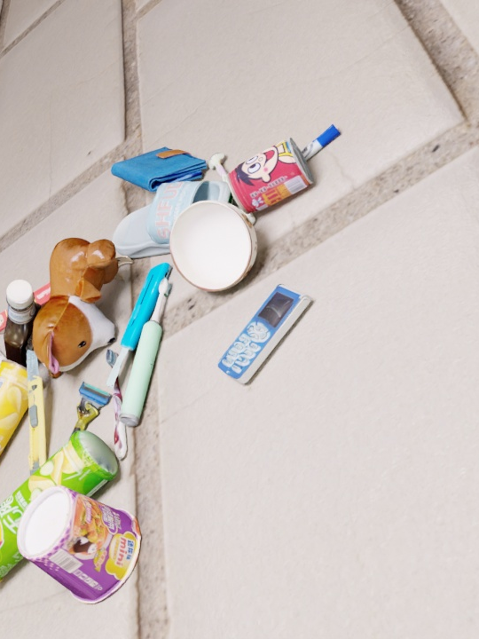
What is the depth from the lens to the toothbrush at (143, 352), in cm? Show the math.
Opposite edges: (164, 278), (126, 426)
Physical span parallel to the image plane: about 19.9 cm
Apparent span = sqrt((164 - 126)^2 + (426 - 278)^2) = 153 px
Focal length: about 810 px
Depth = focal length * physical span / apparent span = 810 * 19.9 / 153 = 105.4 cm
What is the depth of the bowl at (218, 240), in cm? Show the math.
Opposite edges: (213, 200), (213, 292)
Physical span parallel to the image plane: about 11.6 cm
Apparent span = 292 - 200 = 92 px
Depth = focal length * physical span / apparent span = 810 * 11.6 / 92 = 102.1 cm
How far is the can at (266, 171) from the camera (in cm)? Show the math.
Opposite edges: (233, 194), (304, 159)
Physical span parallel to the image plane: about 10.2 cm
Apparent span = sqrt((304 - 233)^2 + (194 - 159)^2) = 79 px
Depth = focal length * physical span / apparent span = 810 * 10.2 / 79 = 104.6 cm
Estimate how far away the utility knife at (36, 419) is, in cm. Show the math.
Opposite edges: (34, 352), (37, 470)
Physical span parallel to the image plane: about 16.2 cm
Apparent span = sqrt((37 - 34)^2 + (470 - 352)^2) = 118 px
Depth = focal length * physical span / apparent span = 810 * 16.2 / 118 = 111.2 cm
